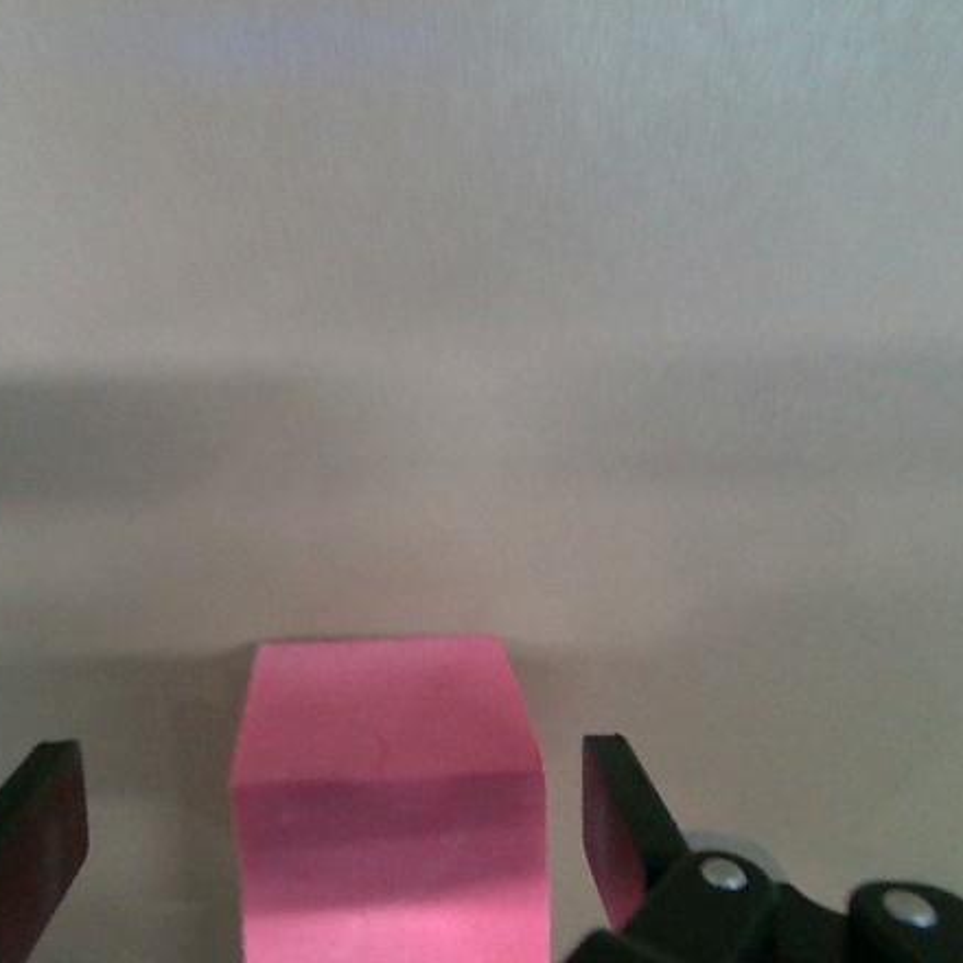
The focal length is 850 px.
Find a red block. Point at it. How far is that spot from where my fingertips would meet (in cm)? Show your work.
Where the fingertips would meet: pixel (336, 749), depth ≈ 16.4 cm
Red block: pixel (384, 767), depth ≈ 15.1 cm
Forward = object depth - fingertip depth = 15.1 - 16.4 = -1.3 cm
Right of the fingertips ≈ 0.9 cm
Down from the fingertips ≈ -0.2 cm
Total distance = √(forward² + right² + down²) = √((-1.3)² + 0.9² + (-0.2)²) = 1.6 cm
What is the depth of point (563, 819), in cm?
22.3
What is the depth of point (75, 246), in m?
0.186
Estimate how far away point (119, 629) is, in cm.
21.0
